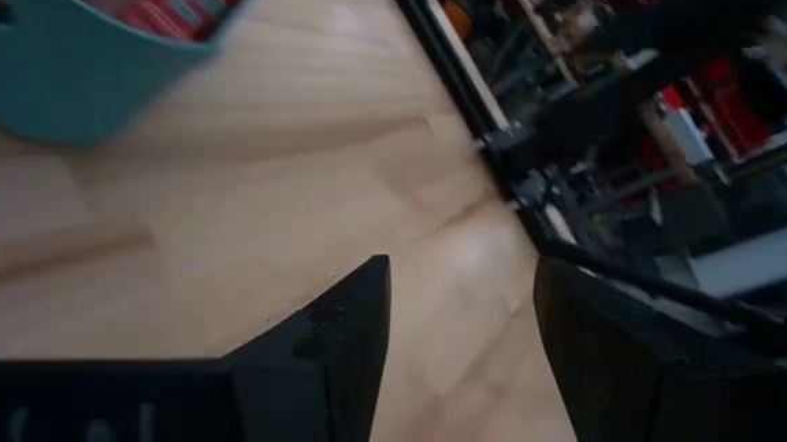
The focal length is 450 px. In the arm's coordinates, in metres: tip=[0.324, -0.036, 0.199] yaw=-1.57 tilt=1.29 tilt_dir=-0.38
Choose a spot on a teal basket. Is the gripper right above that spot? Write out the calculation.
Teal basket: pixel (81, 70)
Where the gripper would land: (106, 426)
Offset right in the picture: about -0.094 m
Offset up in the picture: about 0.107 m
Picture right, in the arm's axes = (cos(yaw), sin(yaw)) = (cos(-1.57), sin(-1.57)) = (0.001, -1.000)
Picture up, in the arm's axes = (-sin(yaw), cos(yaw)) = (1.000, 0.001)
Move = offset right * picture right + offset up * picture up = -0.094 * (0.001, -1.000) + 0.107 * (1.000, 0.001) = (0.107, 0.094) m
New position = tip + move = (0.324, -0.036) + (0.107, 0.094) = (0.431, 0.058) m
Distance to move = sqrt(0.107^2 + 0.094^2) = 0.142 m
Lined up (within 0.02 m)? 0.142 >= 0.02, so no
